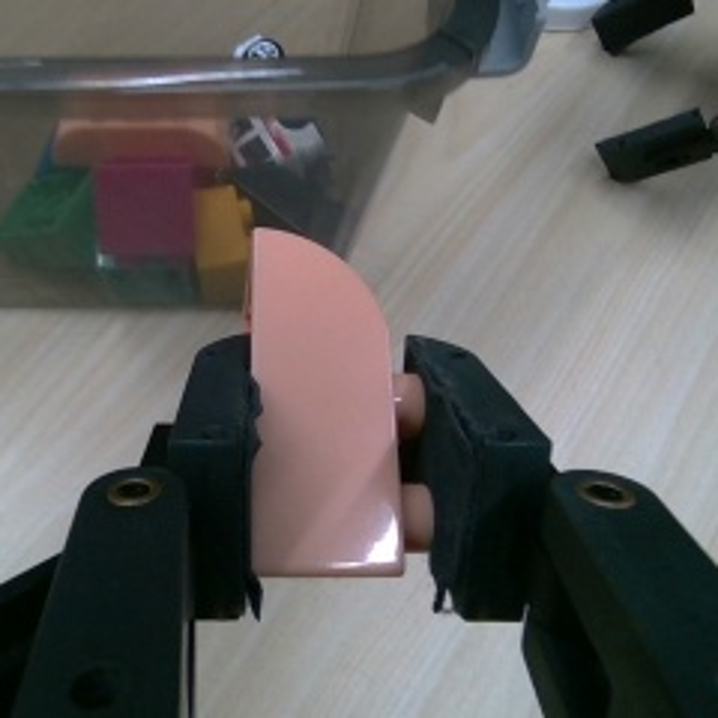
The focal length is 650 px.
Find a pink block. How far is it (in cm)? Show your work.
Pixel: (145, 186)
Edge pixels: (97, 209), (192, 209)
Apparent size = 192 - 97 = 95 px
Actual size ≈ 2.8 cm
Depth = focal length * actual size / apparent size = 650 * 2.8 / 95 = 19.2 cm
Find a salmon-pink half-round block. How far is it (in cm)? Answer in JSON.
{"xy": [324, 462], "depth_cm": 9.1}
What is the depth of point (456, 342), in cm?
25.8
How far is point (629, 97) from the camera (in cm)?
31.8
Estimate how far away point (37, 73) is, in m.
0.138
